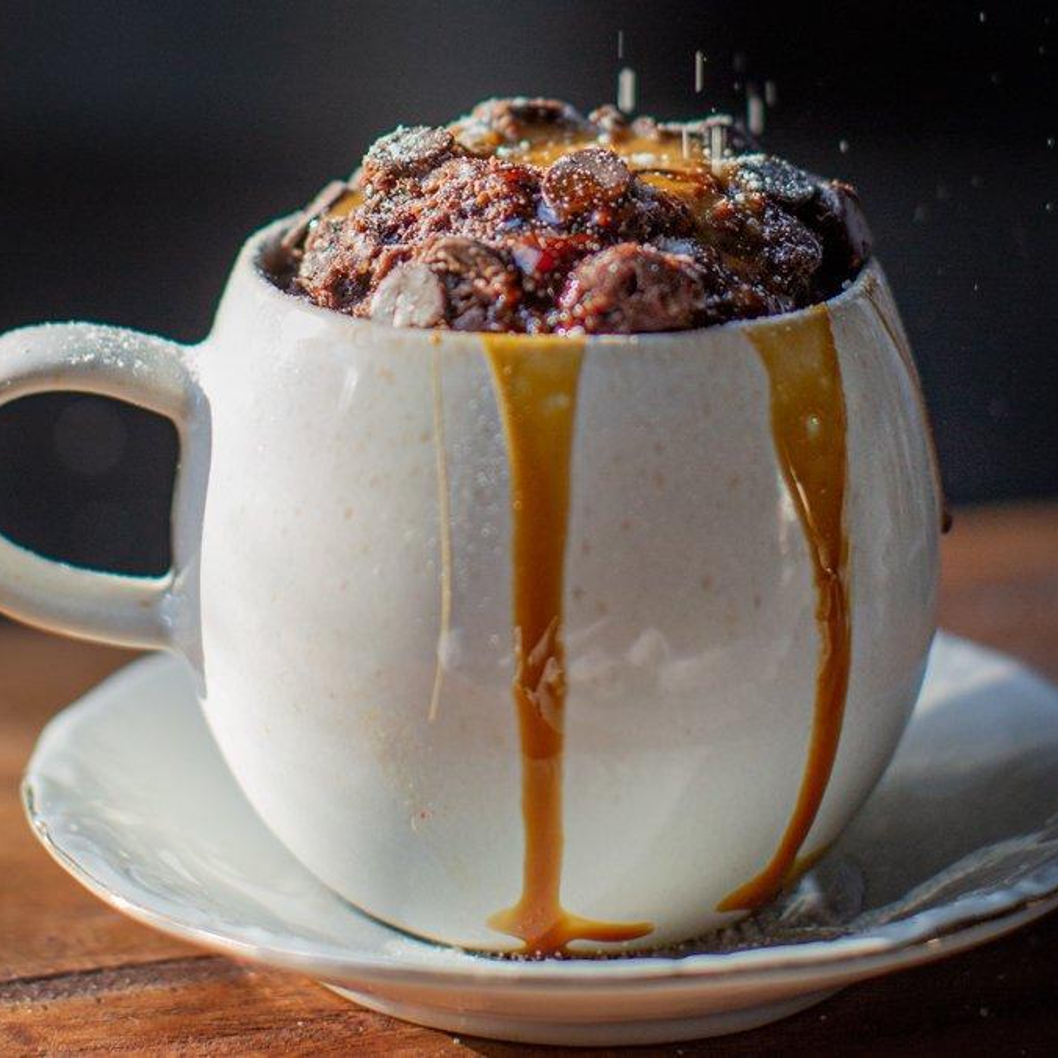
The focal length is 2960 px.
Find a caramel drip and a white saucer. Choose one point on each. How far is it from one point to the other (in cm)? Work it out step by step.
Caramel drip: at (540, 623), depth ≈ 36.7 cm
White saucer: at (849, 921), depth ≈ 40.4 cm
Difference in the image plane ≈ 5.9 cm
Depth difference = 40.4 − 36.7 = 3.7 cm
Straight-line distance = √(difference in the image plane² + depth difference²) = √(5.9² + 3.7²) = 7.0 cm
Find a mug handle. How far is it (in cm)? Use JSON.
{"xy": [3, 557], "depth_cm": 40.8}
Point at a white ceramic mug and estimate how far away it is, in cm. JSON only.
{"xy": [443, 579], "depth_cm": 36.8}
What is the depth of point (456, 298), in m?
0.372
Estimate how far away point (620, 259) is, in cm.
37.0
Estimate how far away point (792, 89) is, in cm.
42.8
